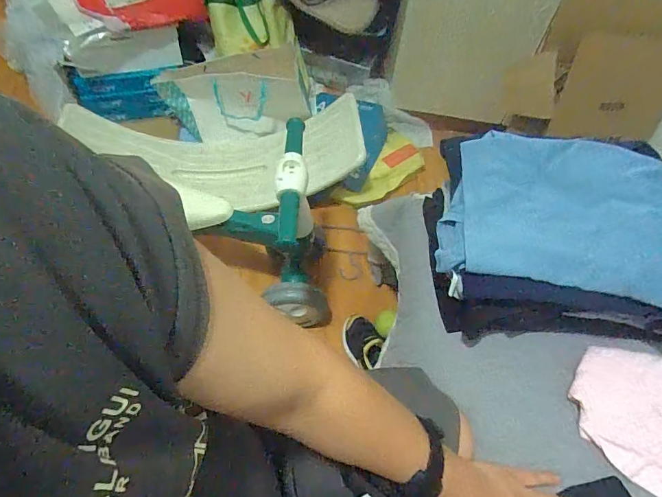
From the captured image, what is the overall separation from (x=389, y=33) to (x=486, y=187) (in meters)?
0.985

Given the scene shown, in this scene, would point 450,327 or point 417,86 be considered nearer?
point 450,327

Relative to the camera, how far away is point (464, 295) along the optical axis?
556mm

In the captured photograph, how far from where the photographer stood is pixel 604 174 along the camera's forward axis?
22.06 inches

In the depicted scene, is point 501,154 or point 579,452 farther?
point 501,154

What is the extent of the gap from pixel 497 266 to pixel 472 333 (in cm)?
11.4

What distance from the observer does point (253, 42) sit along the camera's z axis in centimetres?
130.7

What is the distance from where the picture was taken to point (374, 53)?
1.407 m

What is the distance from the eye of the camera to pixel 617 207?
53.4 centimetres

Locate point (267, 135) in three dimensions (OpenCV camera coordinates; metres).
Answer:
(-0.201, -0.355, 1.314)

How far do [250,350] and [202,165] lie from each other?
3.717 feet

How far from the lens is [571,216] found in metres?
0.539

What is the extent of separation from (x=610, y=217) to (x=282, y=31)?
1210mm

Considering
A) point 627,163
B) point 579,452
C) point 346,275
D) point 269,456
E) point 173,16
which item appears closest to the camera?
point 269,456

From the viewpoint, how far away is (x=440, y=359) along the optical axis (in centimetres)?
59.5

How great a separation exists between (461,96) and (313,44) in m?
0.530

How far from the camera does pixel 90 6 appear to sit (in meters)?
1.279

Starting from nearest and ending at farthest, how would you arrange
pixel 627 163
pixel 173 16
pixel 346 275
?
pixel 627 163, pixel 346 275, pixel 173 16

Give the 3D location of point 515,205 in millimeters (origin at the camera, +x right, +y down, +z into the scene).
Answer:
(247, -57, 564)

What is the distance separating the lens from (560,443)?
504mm

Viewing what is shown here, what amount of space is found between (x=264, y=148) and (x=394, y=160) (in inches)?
16.11

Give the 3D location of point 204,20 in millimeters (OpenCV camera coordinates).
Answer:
(-381, -683, 1249)

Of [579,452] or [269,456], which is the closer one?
[269,456]
